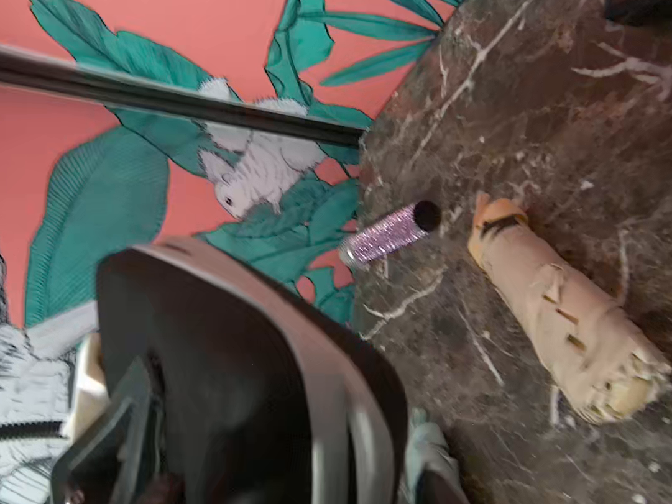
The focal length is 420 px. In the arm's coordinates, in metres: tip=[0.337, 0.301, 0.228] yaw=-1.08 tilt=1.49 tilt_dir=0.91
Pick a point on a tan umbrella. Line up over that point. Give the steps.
Tan umbrella: pixel (561, 314)
Where the gripper would land: (302, 478)
Offset right in the image ≈ -0.076 m (as if seen from straight overhead; perspective puts the point's pixel right of the landing spot)
Offset up in the image ≈ 0.103 m
Image right, in the arm's axes = (cos(yaw), sin(yaw)) = (cos(-1.08), sin(-1.08)) = (0.471, -0.882)
Image up, in the arm's axes = (-sin(yaw), cos(yaw)) = (0.882, 0.471)
Move = offset right · image right + offset up · image up = -0.076 · (0.471, -0.882) + 0.103 · (0.882, 0.471) = (0.055, 0.116) m
Target = tip + move = (0.337, 0.301) + (0.055, 0.116) = (0.392, 0.417) m
Distance to move = √(0.055² + 0.116²) = 0.128 m
Lined up already (within 0.02 m)? 0.128 ≥ 0.02, so no
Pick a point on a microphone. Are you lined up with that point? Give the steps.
Microphone: pixel (393, 236)
Where the gripper would land: (302, 478)
Offset right in the image ≈ -0.261 m (as if seen from straight overhead; perspective puts the point's pixel right of the landing spot)
Offset up in the image ≈ 0.307 m
Image right, in the arm's axes = (cos(yaw), sin(yaw)) = (cos(-1.08), sin(-1.08)) = (0.471, -0.882)
Image up, in the arm's axes = (-sin(yaw), cos(yaw)) = (0.882, 0.471)
Move = offset right · image right + offset up · image up = -0.261 · (0.471, -0.882) + 0.307 · (0.882, 0.471) = (0.148, 0.375) m
Target = tip + move = (0.337, 0.301) + (0.148, 0.375) = (0.485, 0.676) m
Distance to move = √(0.148² + 0.375²) = 0.403 m
Lined up (within 0.02 m)? 0.403 ≥ 0.02, so no
